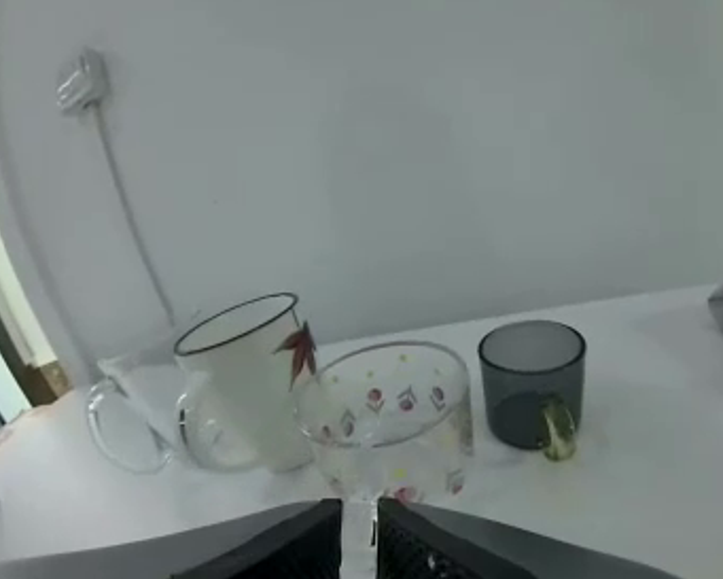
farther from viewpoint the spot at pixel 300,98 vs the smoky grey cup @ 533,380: The spot at pixel 300,98
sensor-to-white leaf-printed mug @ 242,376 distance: 14.4 centimeters
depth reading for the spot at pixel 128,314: 51.4 centimeters
